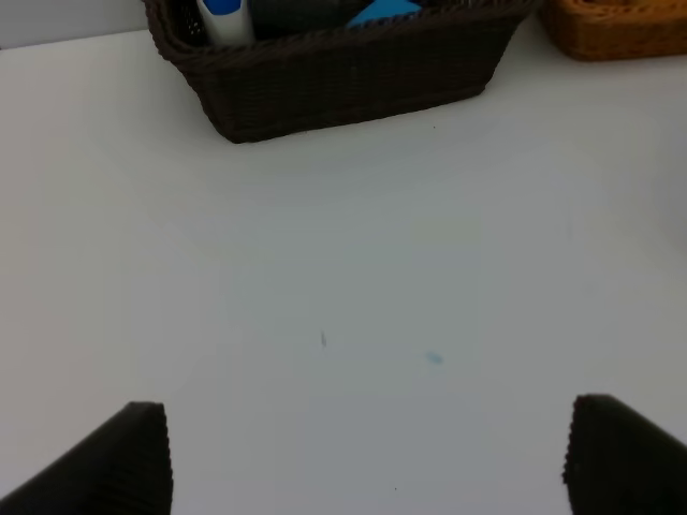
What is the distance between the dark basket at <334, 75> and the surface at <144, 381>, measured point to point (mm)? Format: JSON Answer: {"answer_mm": 251}
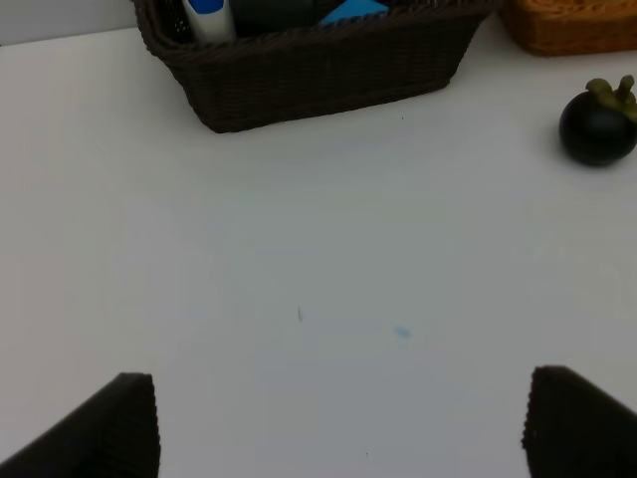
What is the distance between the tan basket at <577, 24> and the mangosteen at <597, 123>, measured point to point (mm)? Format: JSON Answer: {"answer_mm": 123}
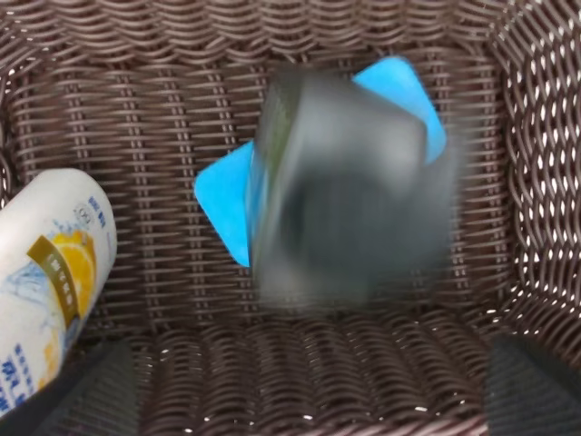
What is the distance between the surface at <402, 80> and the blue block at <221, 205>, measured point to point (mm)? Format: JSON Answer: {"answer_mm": 104}
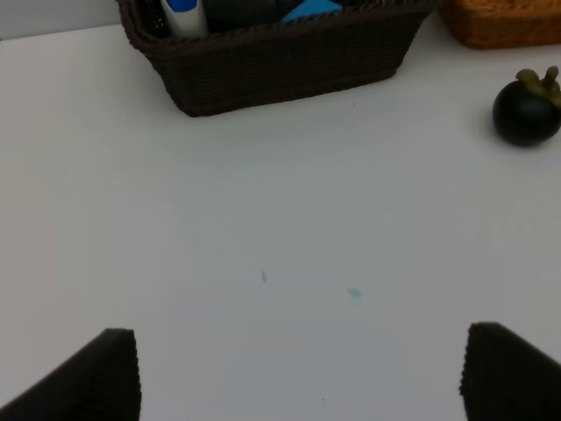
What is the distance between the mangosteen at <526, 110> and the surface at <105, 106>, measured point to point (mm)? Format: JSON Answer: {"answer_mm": 392}
